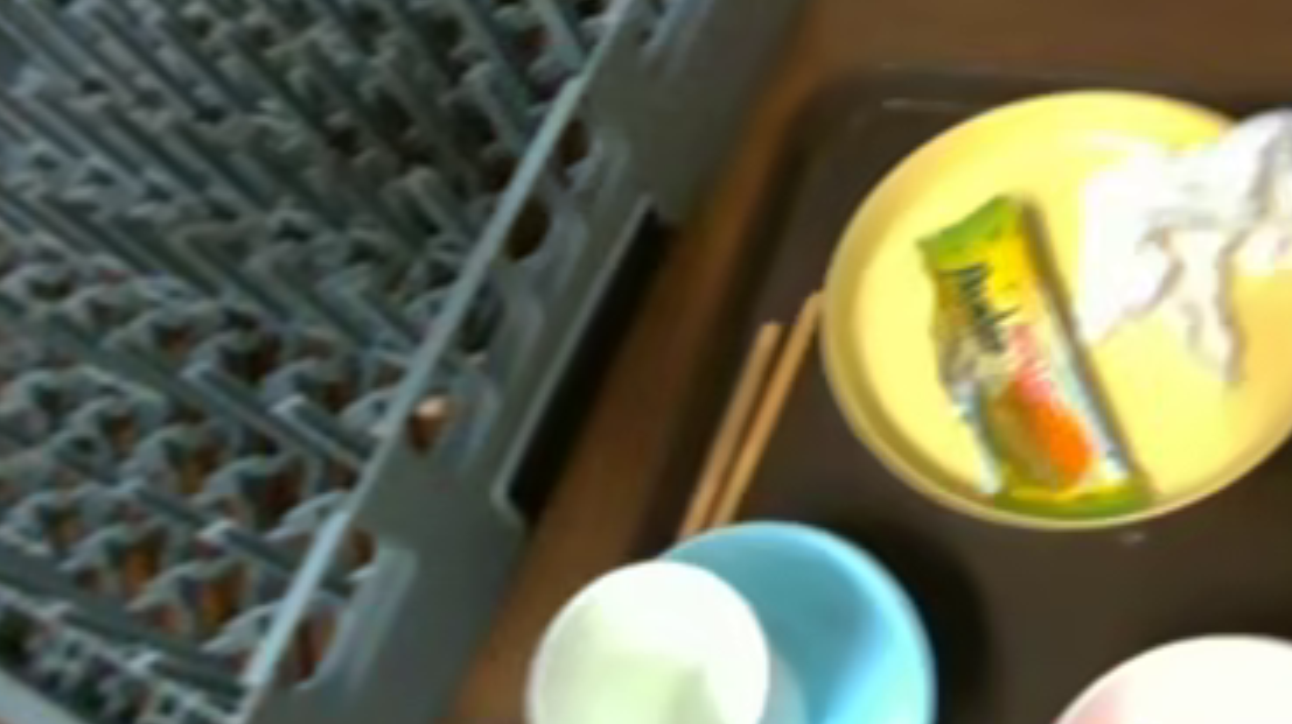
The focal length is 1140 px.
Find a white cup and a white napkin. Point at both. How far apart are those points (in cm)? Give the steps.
White cup: pixel (663, 690), depth: about 34.4 cm
White napkin: pixel (1216, 204), depth: about 40.2 cm
Difference in the image plane: about 25.1 cm
Depth difference = 40.2 - 34.4 = 5.8 cm
Total distance = sqrt(difference in the image plane^2 + depth difference^2) = sqrt(25.1^2 + 5.8^2) = 25.8 cm
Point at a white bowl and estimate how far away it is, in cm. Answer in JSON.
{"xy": [1248, 701], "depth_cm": 33.3}
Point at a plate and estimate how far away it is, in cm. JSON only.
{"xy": [1209, 428], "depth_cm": 40.1}
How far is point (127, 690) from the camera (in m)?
0.495
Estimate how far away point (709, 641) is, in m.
0.344
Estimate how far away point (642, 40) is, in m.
0.464
